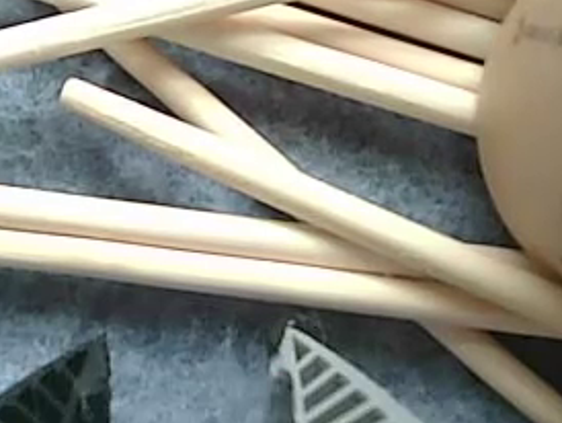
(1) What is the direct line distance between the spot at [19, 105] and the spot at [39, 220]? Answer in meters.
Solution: I get 0.022 meters.
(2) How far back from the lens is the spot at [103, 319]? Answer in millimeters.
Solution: About 132 millimeters from the camera.
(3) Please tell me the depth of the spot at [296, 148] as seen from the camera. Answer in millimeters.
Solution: 137 millimeters, roughly.
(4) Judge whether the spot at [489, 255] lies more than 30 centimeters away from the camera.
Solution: Nope.
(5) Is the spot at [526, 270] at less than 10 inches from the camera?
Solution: Yep.
